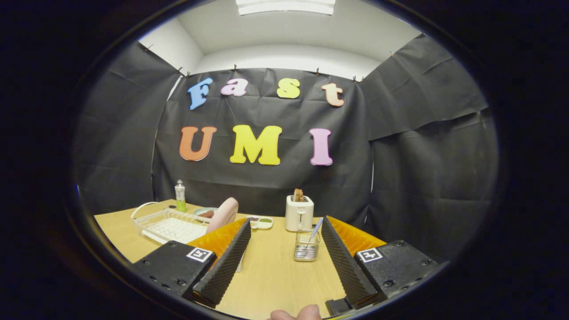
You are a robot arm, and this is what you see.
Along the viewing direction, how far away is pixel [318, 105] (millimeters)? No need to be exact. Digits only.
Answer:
1048
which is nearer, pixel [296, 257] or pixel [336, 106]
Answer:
pixel [296, 257]
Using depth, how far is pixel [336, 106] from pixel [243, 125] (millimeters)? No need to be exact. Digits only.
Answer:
769
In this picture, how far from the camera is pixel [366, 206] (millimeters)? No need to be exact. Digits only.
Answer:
973
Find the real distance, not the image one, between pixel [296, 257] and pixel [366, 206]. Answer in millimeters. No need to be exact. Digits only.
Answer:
863
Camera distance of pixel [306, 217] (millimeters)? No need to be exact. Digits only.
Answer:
588
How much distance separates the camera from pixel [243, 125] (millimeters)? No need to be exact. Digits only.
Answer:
967
